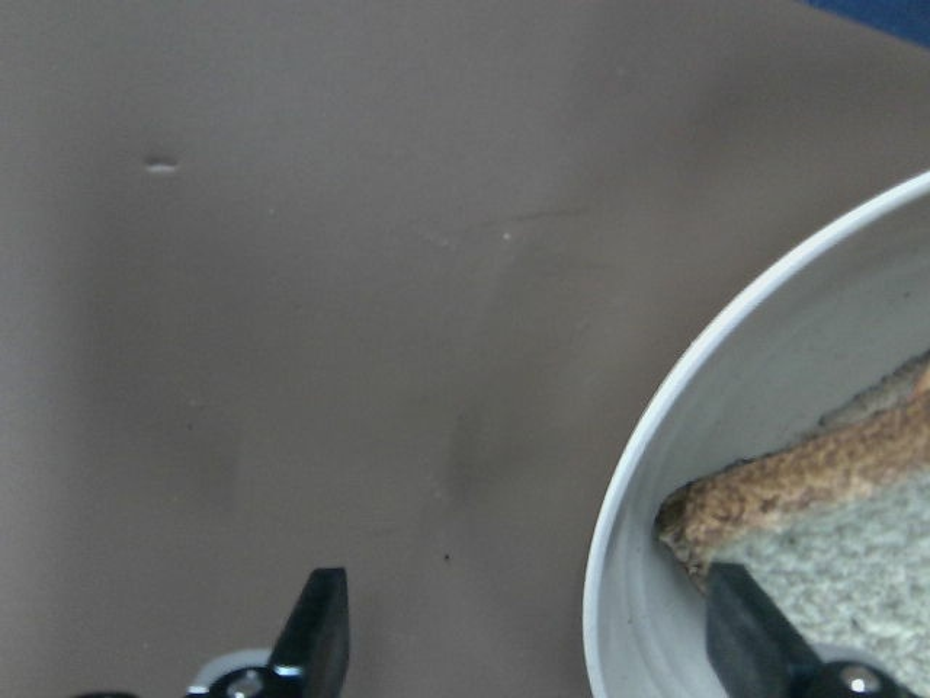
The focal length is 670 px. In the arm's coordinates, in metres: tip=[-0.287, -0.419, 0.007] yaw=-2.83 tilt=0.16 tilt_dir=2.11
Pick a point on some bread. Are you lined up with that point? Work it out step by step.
Bread: pixel (824, 516)
Spot straight below the gripper: (514, 553)
Offset right in the picture ≈ 0.067 m
Offset up in the picture ≈ 0.020 m
Picture right, in the arm's axes = (cos(yaw), sin(yaw)) = (cos(-2.83), sin(-2.83)) = (-0.952, -0.307)
Picture up, in the arm's axes = (-sin(yaw), cos(yaw)) = (0.307, -0.952)
Move = offset right × picture right + offset up × picture up = 0.067 × (-0.952, -0.307) + 0.020 × (0.307, -0.952) = (-0.058, -0.040) m
New position = tip + move = (-0.287, -0.419) + (-0.058, -0.040) = (-0.345, -0.459) m
Distance to move = √((-0.058)² + (-0.040)²) = 0.070 m
Lined up (within 0.02 m)? 0.070 ≥ 0.02, so no
